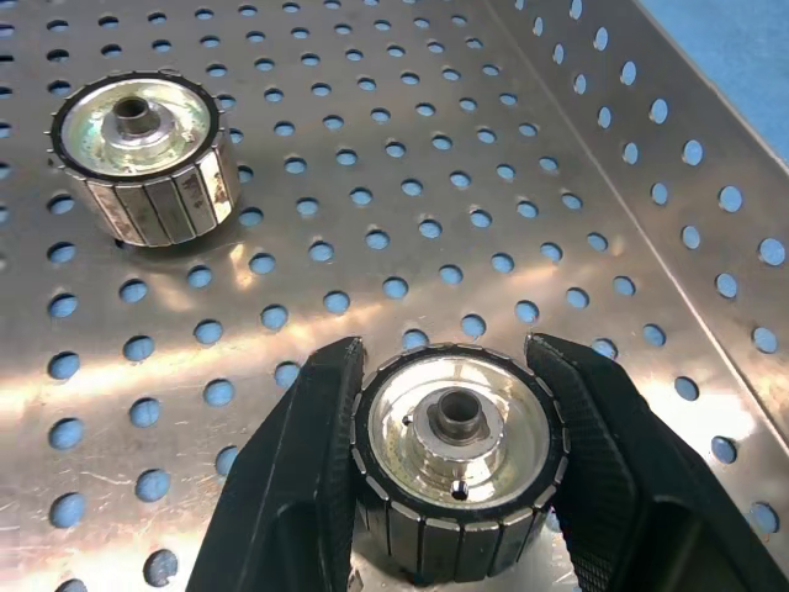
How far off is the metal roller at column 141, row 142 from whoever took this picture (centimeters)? Approx. 12.4 centimeters
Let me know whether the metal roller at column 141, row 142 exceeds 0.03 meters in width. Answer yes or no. Yes
